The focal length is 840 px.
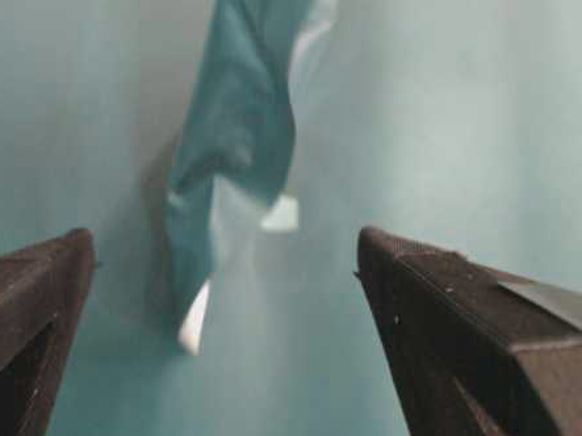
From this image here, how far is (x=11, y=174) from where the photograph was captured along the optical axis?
0.22 m

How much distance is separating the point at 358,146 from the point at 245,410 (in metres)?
0.09

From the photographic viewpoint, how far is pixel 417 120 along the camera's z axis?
0.25 meters

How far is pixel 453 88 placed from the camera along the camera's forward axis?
0.26 m

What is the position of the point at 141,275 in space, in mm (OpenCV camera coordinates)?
(-38, 15, 213)

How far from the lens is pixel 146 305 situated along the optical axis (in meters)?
0.21

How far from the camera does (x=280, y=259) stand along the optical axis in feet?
0.72

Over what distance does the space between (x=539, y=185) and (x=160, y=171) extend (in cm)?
10.8

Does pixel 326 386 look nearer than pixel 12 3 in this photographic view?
Yes

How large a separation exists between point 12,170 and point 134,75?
0.155ft

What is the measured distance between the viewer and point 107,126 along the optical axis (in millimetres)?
234

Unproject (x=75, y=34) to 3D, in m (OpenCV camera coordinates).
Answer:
(-0.066, -0.056, 0.251)

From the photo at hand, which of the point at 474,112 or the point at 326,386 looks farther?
the point at 474,112

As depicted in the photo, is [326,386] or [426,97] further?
[426,97]

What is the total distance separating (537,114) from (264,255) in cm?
10.0

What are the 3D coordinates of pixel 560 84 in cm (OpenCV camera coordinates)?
(8.5, -4.2, 26.8)

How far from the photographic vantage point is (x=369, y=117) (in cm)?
24.9

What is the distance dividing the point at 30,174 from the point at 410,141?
108 mm

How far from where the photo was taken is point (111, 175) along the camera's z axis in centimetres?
22.6

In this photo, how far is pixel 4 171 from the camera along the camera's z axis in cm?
22.1

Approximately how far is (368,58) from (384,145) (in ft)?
0.11
